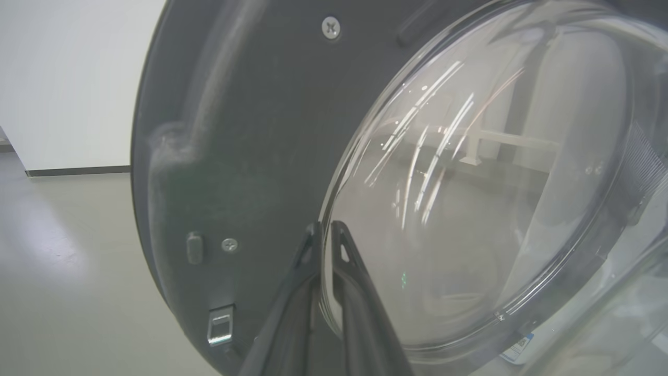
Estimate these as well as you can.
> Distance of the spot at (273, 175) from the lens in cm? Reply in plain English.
The distance between the lens and the spot at (273, 175) is 10.5 centimetres.
